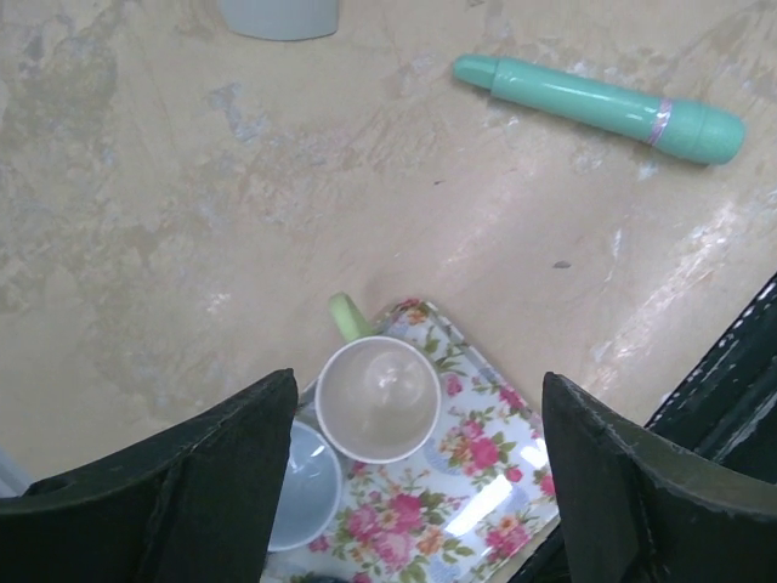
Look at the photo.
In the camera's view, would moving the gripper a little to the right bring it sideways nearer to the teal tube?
yes
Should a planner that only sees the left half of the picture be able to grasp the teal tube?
no
